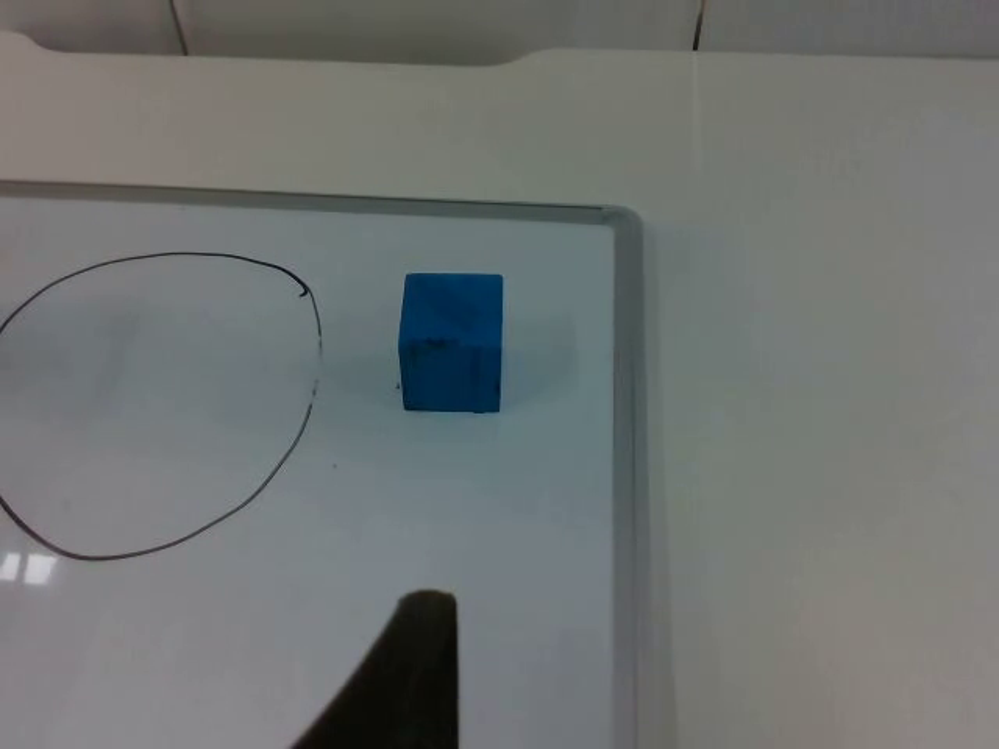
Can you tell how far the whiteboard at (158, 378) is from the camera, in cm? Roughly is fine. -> 49 centimetres from the camera.
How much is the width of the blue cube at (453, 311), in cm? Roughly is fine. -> About 5 centimetres.
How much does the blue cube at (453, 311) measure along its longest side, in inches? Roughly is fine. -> Roughly 3 inches.
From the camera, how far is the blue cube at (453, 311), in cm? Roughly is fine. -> Estimated at 45 centimetres.
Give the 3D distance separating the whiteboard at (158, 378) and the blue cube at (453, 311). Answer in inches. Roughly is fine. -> My estimate is 6 inches.
